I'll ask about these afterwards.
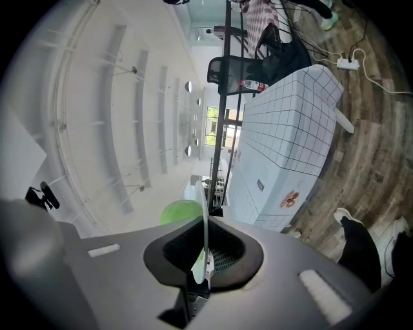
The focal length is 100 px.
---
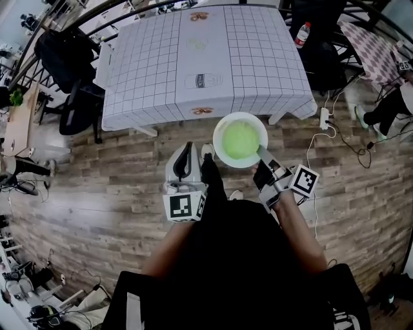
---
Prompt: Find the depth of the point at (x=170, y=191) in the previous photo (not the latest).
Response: 12.9 feet.

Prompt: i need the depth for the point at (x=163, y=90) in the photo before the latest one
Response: 11.2 feet.

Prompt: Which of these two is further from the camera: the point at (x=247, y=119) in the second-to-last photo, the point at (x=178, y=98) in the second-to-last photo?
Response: The point at (x=178, y=98) in the second-to-last photo.

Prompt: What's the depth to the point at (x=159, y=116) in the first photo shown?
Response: 12.3 feet.

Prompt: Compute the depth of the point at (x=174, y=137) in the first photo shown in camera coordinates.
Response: 16.2 feet.

